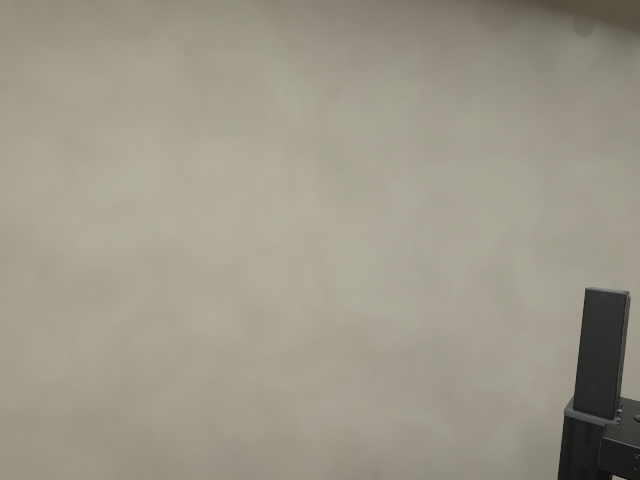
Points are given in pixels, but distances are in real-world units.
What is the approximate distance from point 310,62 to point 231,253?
0.845 metres

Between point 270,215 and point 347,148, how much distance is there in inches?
16.70

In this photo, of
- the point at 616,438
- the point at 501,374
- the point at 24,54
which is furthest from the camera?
the point at 501,374

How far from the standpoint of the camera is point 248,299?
1780mm

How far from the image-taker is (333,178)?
5.997 feet

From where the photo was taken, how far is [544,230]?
1.963 metres

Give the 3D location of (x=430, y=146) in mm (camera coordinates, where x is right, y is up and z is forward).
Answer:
(472, 399, 1887)

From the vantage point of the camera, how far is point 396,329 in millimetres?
1868

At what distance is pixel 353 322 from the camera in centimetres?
184.2

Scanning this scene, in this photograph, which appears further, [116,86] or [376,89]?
[376,89]

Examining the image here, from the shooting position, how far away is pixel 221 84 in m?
1.763

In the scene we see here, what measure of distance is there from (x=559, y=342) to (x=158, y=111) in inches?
77.55

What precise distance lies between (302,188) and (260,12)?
0.728 metres

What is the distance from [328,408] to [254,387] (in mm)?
319

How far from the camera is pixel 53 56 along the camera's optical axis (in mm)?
1675

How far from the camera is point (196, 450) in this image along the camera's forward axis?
5.751ft

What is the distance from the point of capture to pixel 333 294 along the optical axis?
182.9 centimetres

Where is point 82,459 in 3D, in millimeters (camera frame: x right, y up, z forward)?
(-910, -841, 1693)

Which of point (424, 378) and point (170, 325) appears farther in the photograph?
point (424, 378)

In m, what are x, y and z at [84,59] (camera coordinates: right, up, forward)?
(-0.901, 0.690, 1.690)

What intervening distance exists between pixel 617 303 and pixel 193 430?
152.4 cm

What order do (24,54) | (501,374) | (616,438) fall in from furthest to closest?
(501,374) → (24,54) → (616,438)

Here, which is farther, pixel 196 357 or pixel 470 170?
pixel 470 170
